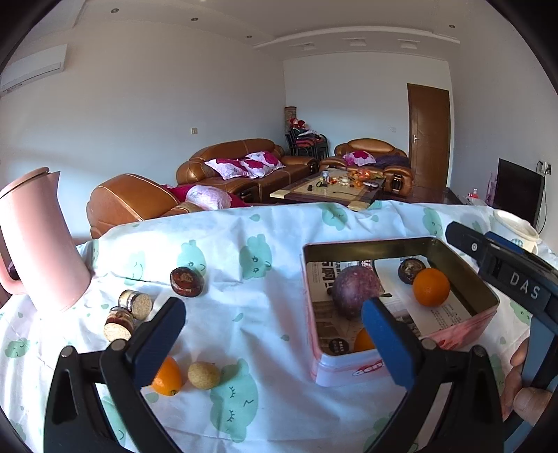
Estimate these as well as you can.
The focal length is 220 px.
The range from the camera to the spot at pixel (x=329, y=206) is 31cm.
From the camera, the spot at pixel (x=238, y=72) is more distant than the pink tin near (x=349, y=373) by 261cm.
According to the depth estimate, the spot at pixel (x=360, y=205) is 139cm from the camera.
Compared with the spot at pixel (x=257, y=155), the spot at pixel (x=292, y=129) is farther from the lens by 90cm.
